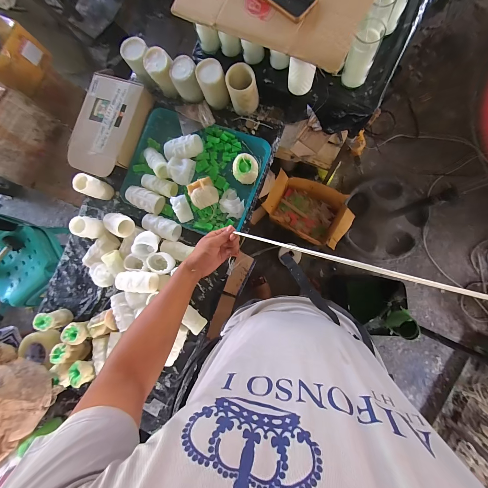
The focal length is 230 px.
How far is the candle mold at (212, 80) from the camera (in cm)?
71.1
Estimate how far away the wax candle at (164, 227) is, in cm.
74.7
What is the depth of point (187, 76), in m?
0.685
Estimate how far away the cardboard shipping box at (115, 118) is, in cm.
77.6
